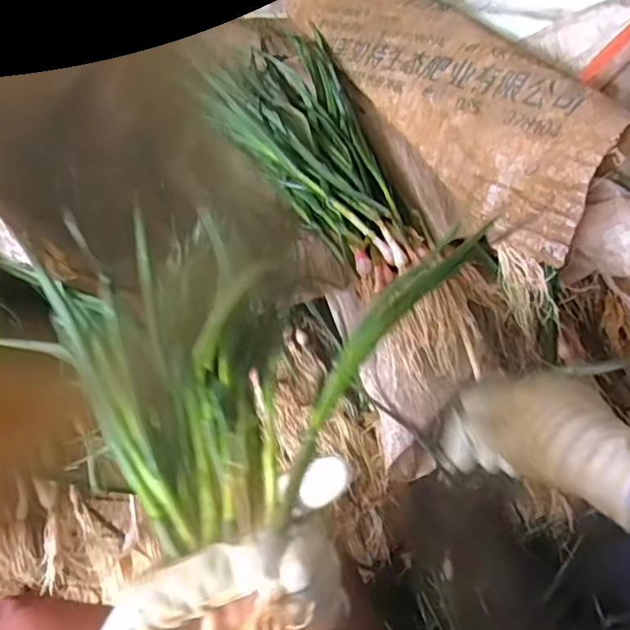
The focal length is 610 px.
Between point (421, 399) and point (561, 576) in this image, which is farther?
point (561, 576)

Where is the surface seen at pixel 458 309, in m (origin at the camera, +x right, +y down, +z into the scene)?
(0.115, -0.004, 0.486)

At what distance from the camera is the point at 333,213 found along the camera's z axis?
533 millimetres

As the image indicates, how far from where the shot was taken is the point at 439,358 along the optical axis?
489 mm

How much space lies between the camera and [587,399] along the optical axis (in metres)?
0.404

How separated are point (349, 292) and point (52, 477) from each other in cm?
28.7

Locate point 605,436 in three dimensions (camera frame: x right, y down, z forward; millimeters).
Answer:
(178, 74, 371)

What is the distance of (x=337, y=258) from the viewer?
0.534m

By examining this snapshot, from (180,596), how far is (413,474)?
0.330 metres

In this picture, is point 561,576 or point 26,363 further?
point 561,576

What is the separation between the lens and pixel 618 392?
583 mm

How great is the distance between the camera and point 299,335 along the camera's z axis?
1.783 ft

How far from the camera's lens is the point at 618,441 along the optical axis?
36.7 centimetres

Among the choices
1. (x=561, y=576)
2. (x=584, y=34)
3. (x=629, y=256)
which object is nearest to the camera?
(x=629, y=256)

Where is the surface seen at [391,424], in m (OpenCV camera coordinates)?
(0.064, 0.091, 0.505)

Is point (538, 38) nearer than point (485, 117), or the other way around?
point (485, 117)

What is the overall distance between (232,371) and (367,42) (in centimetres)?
44.8

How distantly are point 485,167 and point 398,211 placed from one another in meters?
0.078

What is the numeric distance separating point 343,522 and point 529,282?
26.0 cm

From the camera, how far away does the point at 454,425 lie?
45.7 centimetres

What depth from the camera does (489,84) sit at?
50.1 centimetres

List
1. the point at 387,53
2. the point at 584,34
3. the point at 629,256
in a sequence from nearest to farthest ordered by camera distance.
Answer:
the point at 629,256 → the point at 584,34 → the point at 387,53

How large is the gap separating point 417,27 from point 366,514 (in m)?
0.459
